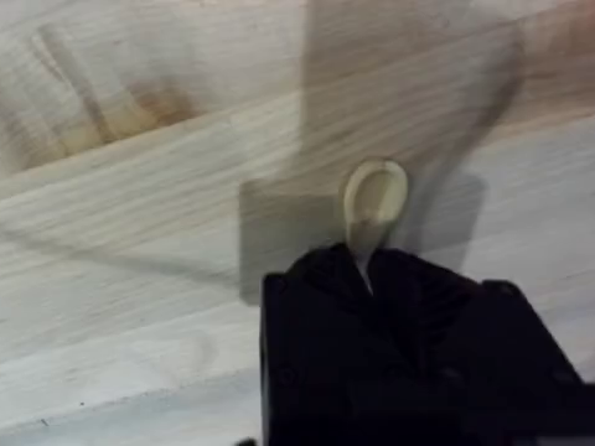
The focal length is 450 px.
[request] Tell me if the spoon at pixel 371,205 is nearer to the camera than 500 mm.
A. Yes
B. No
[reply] A. Yes
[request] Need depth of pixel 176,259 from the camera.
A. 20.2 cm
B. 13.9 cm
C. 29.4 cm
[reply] A. 20.2 cm
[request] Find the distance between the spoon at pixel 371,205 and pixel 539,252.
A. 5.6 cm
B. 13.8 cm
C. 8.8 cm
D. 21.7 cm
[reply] C. 8.8 cm
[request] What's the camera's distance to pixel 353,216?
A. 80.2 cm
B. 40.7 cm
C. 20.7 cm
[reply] C. 20.7 cm
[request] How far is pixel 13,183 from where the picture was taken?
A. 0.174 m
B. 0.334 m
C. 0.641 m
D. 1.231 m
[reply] A. 0.174 m
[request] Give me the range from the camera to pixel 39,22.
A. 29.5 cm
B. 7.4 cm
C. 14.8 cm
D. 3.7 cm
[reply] C. 14.8 cm
